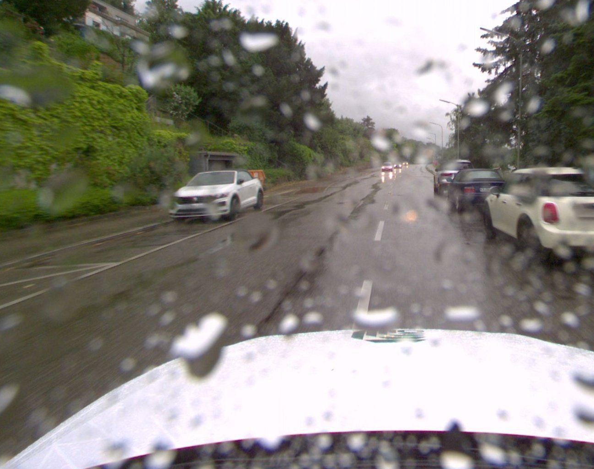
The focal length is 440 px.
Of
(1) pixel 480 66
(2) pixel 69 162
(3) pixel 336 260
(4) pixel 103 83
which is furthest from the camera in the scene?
(1) pixel 480 66

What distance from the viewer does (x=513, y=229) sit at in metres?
6.91

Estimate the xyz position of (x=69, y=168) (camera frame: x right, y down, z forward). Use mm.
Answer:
(-6416, -1990, 14286)

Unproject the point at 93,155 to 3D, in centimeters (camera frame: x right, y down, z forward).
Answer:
(-687, -282, 1691)

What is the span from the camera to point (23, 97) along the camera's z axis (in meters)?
13.9

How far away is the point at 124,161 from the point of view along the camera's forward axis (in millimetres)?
18282

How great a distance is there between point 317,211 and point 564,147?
31.2 feet

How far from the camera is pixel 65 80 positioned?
1548cm

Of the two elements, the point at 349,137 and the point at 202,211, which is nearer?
the point at 202,211

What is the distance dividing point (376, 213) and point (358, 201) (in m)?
4.54

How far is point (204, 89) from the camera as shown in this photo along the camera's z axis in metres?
33.4

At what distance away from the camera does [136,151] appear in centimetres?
1907

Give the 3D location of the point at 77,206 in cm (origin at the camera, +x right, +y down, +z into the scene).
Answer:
(-579, -88, 1356)

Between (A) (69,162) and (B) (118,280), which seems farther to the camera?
(A) (69,162)

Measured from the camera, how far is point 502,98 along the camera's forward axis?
1065 inches

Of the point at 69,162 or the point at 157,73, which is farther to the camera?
the point at 157,73

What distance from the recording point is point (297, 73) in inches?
1452

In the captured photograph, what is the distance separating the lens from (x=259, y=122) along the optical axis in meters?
34.6

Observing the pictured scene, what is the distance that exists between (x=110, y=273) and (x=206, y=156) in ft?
61.4

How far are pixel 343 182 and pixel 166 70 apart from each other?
1715 centimetres

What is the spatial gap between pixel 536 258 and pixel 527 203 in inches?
32.2

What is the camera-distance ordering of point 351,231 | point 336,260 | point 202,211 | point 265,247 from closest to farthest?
point 336,260 → point 265,247 → point 351,231 → point 202,211

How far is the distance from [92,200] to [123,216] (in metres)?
1.13
